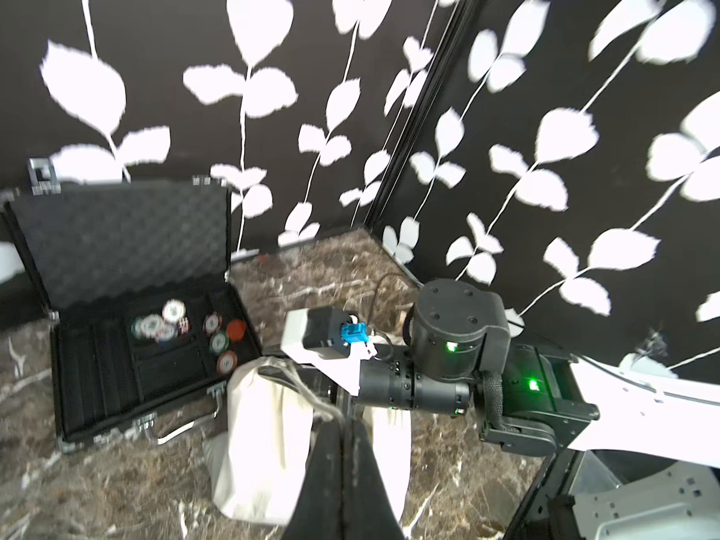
how far apart the spot at pixel <461, 499> and the spot at pixel <249, 113>
[a] 29.6 in
[b] 17.9 in
[a] 29.6 in

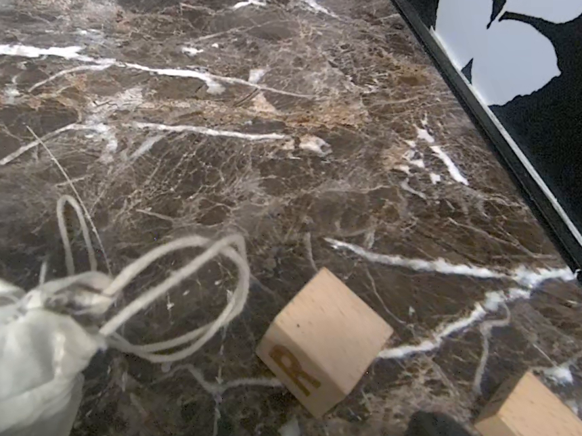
how far apart the spot at pixel <552, 414> and the spot at pixel <314, 411>
[a] 3.3 in
[b] 1.8 in
[a] 3.3 in

